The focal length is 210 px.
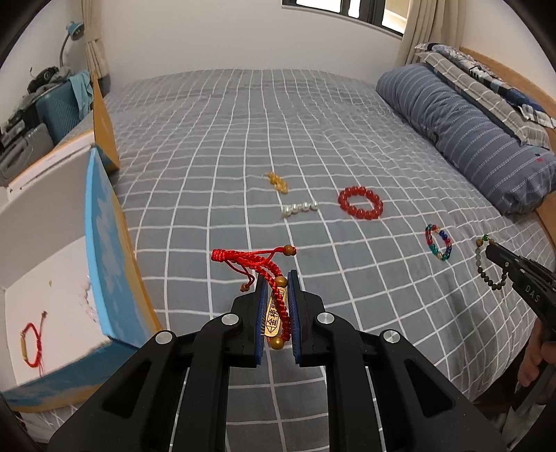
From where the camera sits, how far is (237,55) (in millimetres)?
809

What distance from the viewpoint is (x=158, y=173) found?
0.333 meters

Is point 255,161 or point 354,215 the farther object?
point 255,161

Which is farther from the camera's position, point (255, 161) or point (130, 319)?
point (255, 161)

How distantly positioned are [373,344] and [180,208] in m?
0.281

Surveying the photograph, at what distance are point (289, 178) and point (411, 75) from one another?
0.853 meters

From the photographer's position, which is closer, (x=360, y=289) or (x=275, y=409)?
(x=275, y=409)

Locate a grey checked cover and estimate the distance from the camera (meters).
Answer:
(347, 146), 0.472 meters

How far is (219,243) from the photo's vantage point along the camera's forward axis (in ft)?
0.812

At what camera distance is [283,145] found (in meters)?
0.437

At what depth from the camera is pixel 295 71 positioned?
86.4cm

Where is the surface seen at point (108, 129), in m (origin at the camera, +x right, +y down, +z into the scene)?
(-0.309, -0.181, 0.269)

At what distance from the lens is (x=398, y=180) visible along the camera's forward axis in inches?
15.08

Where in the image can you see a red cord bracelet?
[274,278]

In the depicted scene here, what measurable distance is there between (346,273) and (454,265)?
205 millimetres

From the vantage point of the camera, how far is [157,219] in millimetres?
260

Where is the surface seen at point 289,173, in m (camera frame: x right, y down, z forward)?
(0.023, -0.094, 0.360)

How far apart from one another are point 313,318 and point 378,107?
39.58 inches

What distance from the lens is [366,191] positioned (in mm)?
336
